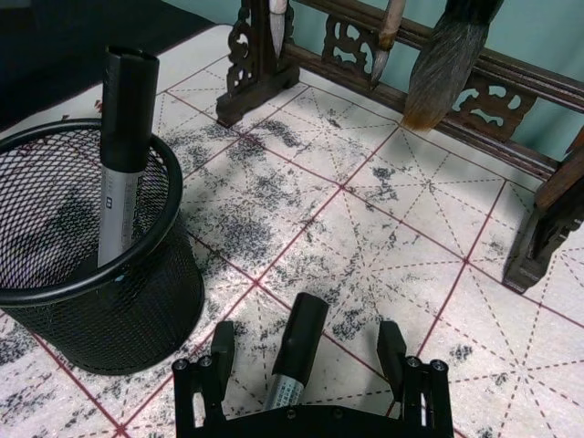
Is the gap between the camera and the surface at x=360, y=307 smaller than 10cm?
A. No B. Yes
A
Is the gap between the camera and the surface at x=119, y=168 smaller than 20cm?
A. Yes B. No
A
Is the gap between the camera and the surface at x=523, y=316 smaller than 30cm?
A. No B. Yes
B
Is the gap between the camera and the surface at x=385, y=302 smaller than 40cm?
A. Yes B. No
A
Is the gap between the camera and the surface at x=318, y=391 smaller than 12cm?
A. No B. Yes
A
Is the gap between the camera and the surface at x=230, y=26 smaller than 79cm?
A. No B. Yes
B
